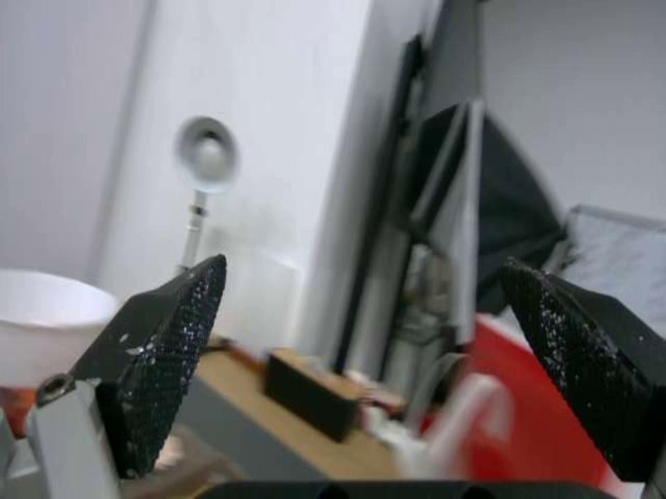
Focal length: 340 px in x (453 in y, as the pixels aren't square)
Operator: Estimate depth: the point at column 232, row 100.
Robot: 106 cm
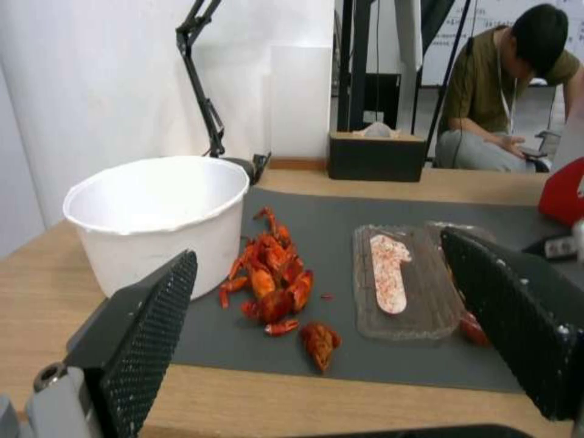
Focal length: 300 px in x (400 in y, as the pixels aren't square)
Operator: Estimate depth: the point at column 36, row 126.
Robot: 90 cm
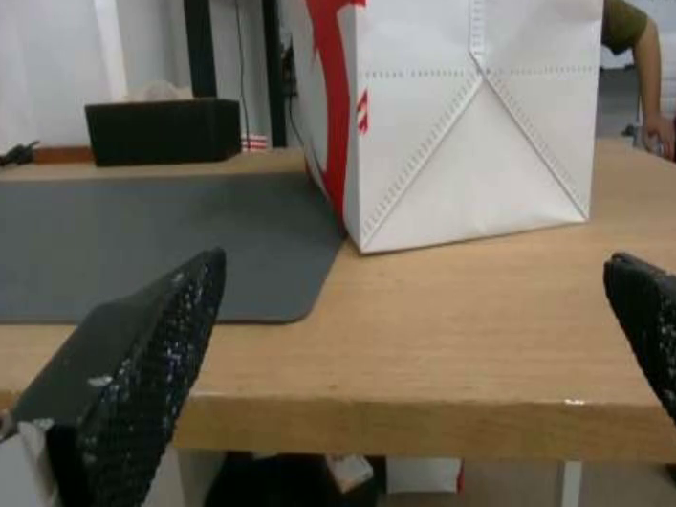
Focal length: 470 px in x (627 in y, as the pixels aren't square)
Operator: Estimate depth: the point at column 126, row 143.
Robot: 80 cm
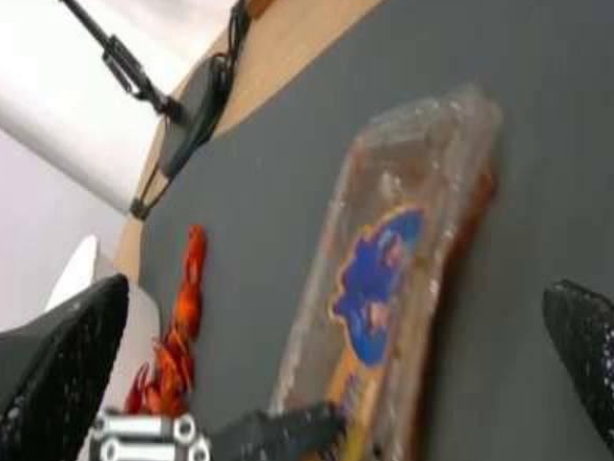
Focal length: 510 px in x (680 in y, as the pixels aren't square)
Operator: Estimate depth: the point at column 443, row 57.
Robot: 34 cm
